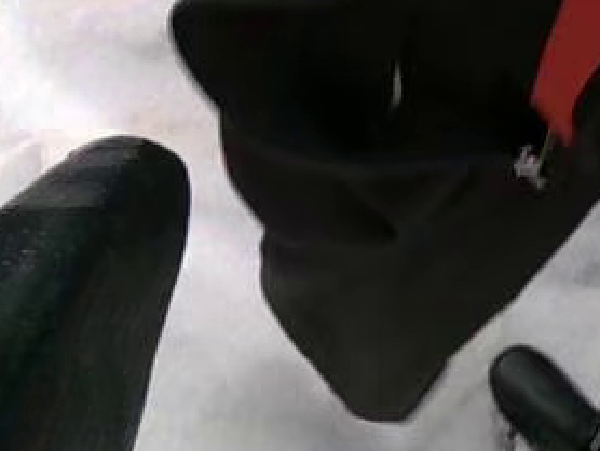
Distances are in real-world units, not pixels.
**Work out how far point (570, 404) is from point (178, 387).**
0.342 m

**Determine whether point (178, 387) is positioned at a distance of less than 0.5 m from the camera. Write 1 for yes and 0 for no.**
0

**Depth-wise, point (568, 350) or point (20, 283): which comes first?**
Point (20, 283)

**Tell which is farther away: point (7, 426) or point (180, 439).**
Point (180, 439)

